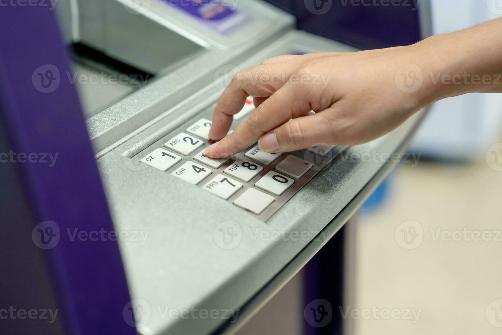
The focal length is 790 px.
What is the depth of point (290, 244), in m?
0.445
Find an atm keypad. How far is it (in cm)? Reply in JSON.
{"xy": [240, 169], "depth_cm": 48.0}
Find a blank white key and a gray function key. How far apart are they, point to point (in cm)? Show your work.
Blank white key: at (254, 201), depth ≈ 45.4 cm
Gray function key: at (293, 166), depth ≈ 48.7 cm
Gap across the image ≈ 3.1 cm
Depth gap = 48.7 - 45.4 = 3.3 cm
Straight-line distance = sqrt(gap across the image^2 + depth gap^2) = sqrt(3.1^2 + 3.3^2) = 4.5 cm
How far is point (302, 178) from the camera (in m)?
0.480
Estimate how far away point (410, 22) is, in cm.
56.0
